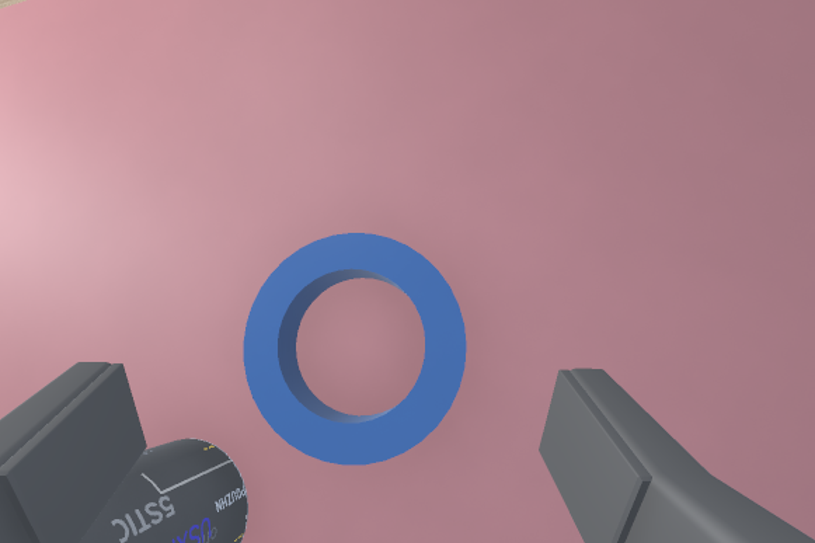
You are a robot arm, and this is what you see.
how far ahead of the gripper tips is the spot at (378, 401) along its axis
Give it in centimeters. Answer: Around 9.6 centimeters.
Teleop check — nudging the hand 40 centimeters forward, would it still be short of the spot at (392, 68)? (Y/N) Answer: N.
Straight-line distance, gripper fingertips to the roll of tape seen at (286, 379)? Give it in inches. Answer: Around 4.6 inches.
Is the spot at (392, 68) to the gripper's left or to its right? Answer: Right.
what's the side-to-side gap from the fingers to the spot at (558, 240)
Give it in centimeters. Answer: 10.4 centimeters right.
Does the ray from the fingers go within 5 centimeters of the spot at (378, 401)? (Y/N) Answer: N.
